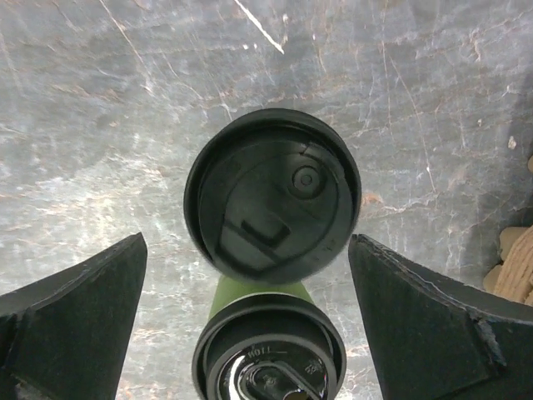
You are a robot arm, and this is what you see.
if the gripper shifts left, is it moving away from the lid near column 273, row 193?
Answer: yes
Does the gripper overshoot the lid with its fingertips when it advances 10 mm in its pointing direction?
Answer: no
